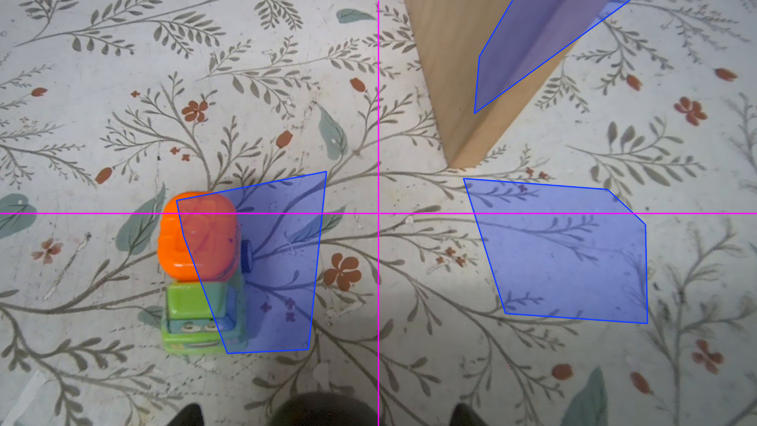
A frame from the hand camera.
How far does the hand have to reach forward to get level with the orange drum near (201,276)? About 3 cm.
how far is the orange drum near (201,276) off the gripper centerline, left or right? Left by 4 cm.
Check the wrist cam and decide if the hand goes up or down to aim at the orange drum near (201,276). Up.
